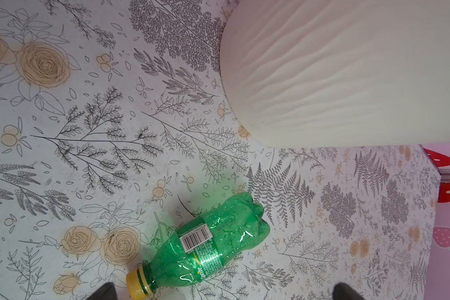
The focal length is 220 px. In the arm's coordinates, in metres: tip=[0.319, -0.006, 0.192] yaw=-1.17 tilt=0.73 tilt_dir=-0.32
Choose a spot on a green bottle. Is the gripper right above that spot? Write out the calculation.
Green bottle: at (230, 229)
Where the gripper would land: (142, 225)
Gap right in the picture ≈ 0.081 m
Gap up in the picture ≈ -0.002 m
Picture right, in the arm's axes = (cos(yaw), sin(yaw)) = (cos(-1.17), sin(-1.17)) = (0.390, -0.921)
Picture up, in the arm's axes = (-sin(yaw), cos(yaw)) = (0.921, 0.390)
Move = gap right × picture right + gap up × picture up = 0.081 × (0.390, -0.921) + (-0.002) × (0.921, 0.390) = (0.030, -0.075) m
New position = tip + move = (0.319, -0.006) + (0.030, -0.075) = (0.349, -0.081) m
Distance to move = √(0.030² + (-0.075)²) = 0.081 m
Lined up (within 0.02 m)? 0.081 ≥ 0.02, so no
